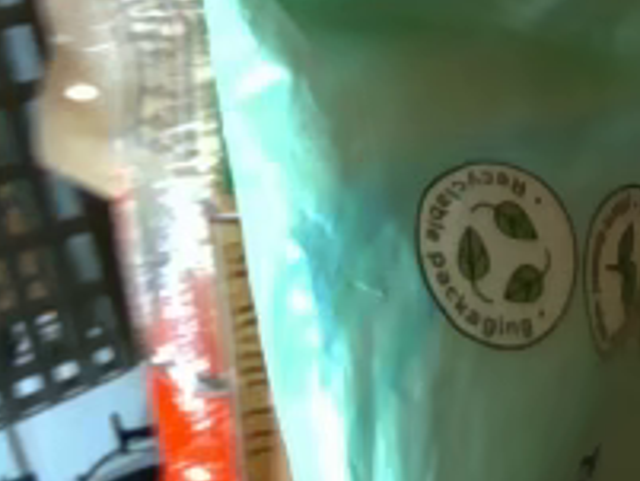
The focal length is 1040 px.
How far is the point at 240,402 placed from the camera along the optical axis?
25.9 centimetres

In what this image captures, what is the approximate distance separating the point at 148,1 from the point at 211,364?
91mm

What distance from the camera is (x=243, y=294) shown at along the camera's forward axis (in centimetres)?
24.3

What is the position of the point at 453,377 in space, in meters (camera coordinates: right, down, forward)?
(0.011, 0.011, 0.083)

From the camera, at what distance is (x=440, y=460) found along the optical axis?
82 mm

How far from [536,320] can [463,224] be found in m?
0.010

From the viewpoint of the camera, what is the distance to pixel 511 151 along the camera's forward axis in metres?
0.086

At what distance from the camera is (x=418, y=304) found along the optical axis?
3.30 inches

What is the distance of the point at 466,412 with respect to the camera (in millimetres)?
83

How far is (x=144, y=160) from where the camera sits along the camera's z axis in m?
0.226

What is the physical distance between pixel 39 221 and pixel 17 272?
0.099 ft

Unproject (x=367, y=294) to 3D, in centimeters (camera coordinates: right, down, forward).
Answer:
(0.4, 0.5, 8.5)

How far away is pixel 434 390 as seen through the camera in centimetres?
8.3

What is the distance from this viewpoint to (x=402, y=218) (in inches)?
3.34

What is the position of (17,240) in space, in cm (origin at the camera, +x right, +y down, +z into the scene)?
(-15.5, 0.1, 56.7)
